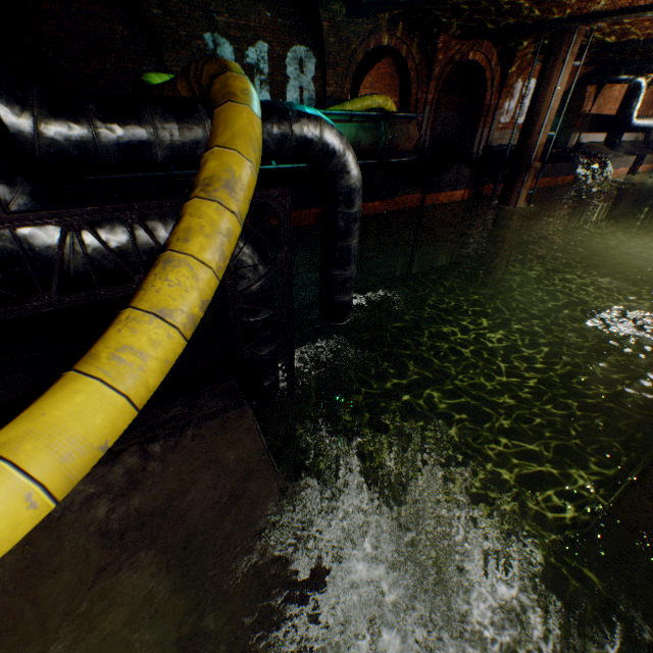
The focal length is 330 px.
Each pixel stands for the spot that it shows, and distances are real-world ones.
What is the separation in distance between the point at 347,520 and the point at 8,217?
281 inches

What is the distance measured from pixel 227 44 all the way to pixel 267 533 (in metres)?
12.0

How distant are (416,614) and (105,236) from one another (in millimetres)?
7188

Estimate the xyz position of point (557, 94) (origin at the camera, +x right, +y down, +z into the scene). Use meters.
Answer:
(8.37, -8.40, 11.82)

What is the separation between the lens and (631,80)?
17438 millimetres

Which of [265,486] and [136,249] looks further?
[136,249]

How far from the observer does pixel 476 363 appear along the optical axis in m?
11.7

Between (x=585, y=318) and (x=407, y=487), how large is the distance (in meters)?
12.6

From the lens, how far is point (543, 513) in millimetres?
6680

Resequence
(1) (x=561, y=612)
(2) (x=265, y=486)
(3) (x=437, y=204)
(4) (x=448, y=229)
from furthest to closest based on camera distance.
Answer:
1. (4) (x=448, y=229)
2. (3) (x=437, y=204)
3. (1) (x=561, y=612)
4. (2) (x=265, y=486)

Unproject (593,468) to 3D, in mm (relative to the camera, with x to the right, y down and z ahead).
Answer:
(6142, 3276, 7516)

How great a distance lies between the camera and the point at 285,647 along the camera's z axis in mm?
1571

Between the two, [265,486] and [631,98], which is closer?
[265,486]

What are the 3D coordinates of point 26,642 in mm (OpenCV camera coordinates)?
(-1381, 1452, 1501)

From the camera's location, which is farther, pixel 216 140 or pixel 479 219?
pixel 479 219

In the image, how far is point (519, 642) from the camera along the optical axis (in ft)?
17.3

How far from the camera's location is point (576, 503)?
22.0 feet

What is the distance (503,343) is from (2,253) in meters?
14.0

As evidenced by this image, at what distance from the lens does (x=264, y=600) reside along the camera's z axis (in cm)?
171

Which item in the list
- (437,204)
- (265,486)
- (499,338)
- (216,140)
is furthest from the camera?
(437,204)

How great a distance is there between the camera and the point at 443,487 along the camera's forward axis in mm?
7512

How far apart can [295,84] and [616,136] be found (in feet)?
90.7

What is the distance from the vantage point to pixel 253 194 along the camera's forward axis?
2.87 meters
